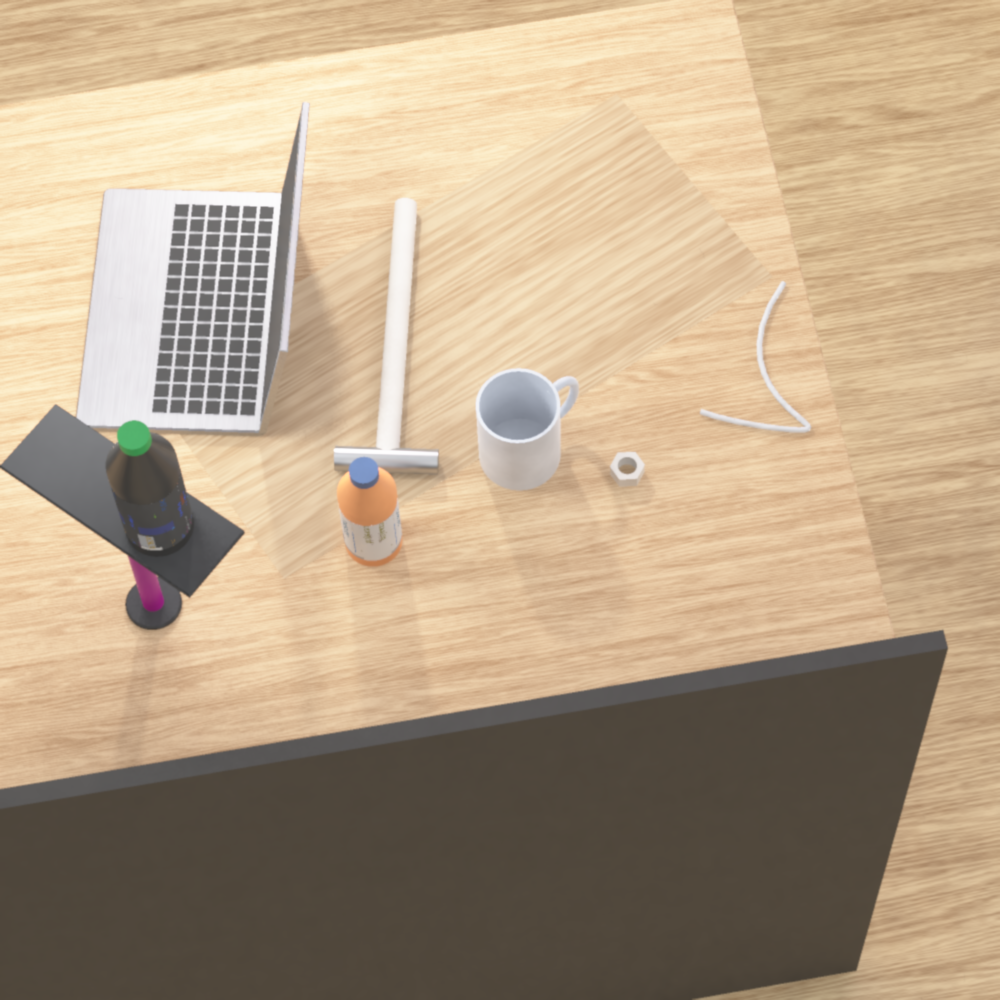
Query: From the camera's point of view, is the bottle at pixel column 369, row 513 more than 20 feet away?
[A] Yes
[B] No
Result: [B]
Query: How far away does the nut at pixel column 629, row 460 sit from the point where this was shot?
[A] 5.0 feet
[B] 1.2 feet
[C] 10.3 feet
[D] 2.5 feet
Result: [C]
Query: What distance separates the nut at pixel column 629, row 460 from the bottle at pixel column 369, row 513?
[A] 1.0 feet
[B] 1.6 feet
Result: [A]
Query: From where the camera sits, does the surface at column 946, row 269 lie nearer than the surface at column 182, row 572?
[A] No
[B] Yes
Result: [A]
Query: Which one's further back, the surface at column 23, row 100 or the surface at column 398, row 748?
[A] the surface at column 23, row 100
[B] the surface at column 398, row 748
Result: [A]
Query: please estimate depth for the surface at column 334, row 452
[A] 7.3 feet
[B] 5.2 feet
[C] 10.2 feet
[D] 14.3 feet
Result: [C]
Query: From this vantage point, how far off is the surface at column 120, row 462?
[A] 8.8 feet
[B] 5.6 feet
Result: [A]
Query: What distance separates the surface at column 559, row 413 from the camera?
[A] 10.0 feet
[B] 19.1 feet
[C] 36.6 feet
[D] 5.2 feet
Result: [A]
